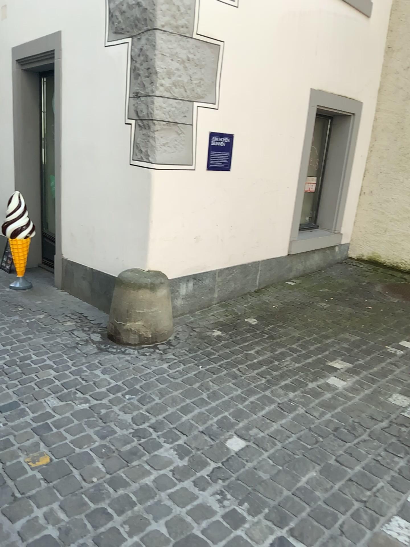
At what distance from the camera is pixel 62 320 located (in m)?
3.61

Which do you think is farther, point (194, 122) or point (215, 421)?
point (194, 122)

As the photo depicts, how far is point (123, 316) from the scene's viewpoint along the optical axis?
3.14m

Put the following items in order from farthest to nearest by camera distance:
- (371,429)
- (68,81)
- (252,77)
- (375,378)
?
(68,81) > (252,77) > (375,378) > (371,429)

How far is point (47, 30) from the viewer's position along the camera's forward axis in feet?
14.1

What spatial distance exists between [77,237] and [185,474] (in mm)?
2738

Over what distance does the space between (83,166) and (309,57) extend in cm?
224

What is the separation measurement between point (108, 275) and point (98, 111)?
4.27 ft

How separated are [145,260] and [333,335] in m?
1.50

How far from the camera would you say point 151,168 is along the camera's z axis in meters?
3.12

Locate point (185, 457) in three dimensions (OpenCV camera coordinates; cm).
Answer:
(-9, 83, 203)

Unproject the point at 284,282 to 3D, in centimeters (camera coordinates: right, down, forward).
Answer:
(79, 10, 461)

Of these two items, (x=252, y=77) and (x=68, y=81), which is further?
(x=68, y=81)

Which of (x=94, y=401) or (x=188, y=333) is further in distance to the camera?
(x=188, y=333)

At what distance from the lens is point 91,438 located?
7.02ft

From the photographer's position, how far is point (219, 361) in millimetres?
2934

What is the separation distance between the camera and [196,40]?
10.2 ft

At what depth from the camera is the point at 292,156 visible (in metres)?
4.20

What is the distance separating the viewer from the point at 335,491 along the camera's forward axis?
1843mm

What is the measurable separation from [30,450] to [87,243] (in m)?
2.22

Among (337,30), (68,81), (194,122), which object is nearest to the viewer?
(194,122)

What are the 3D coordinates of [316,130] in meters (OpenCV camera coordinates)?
(1.21, -1.55, 5.00)

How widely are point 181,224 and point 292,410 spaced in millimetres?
1635
